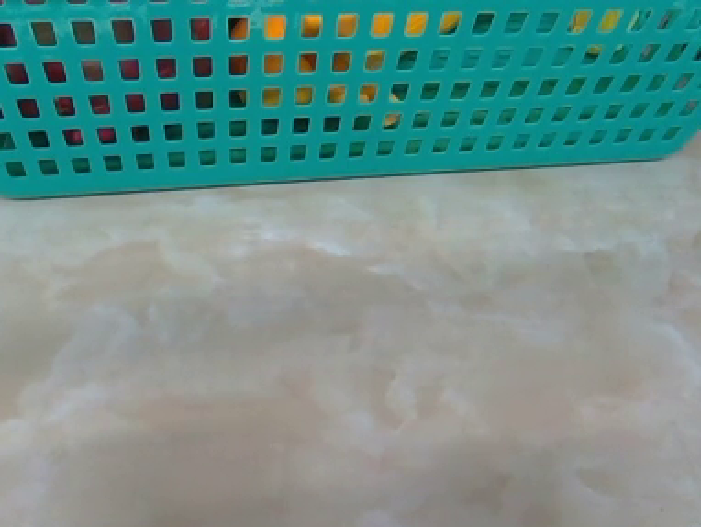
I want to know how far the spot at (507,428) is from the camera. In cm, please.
approx. 20.6 centimeters
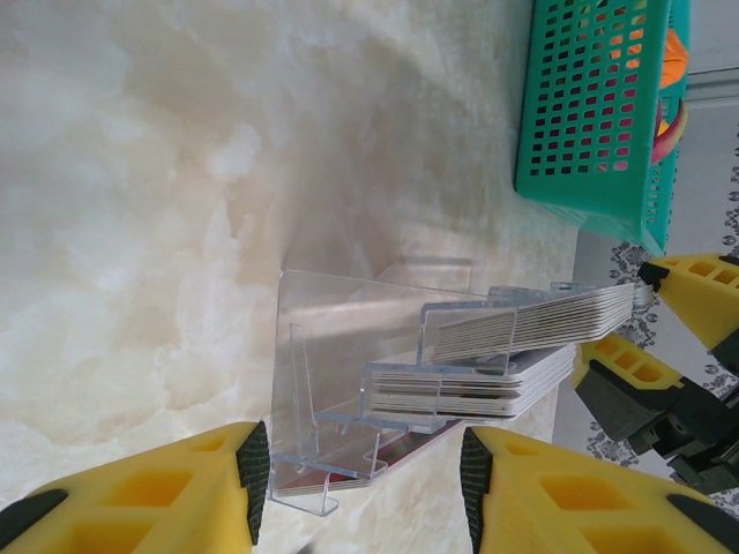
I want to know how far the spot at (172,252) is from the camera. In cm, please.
approx. 14.9 centimeters
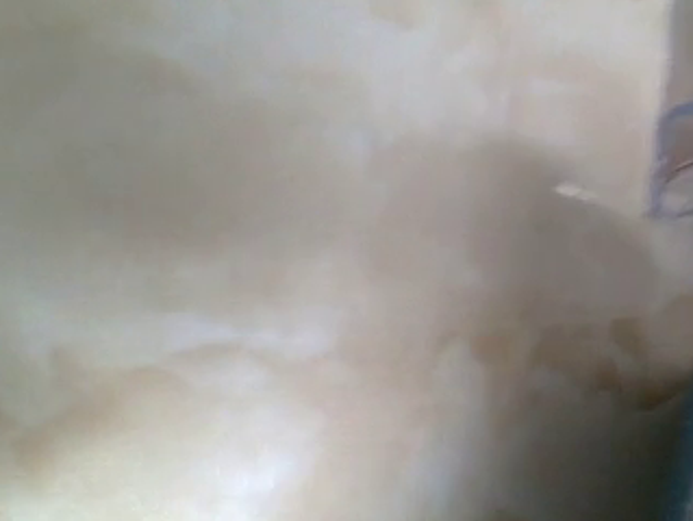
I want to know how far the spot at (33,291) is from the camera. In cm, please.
approx. 11.5 centimeters
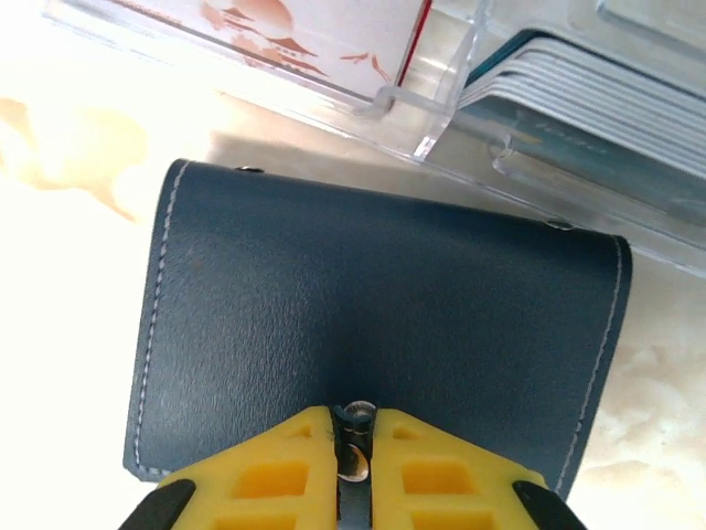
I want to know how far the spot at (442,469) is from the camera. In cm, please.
approx. 7.0 centimeters
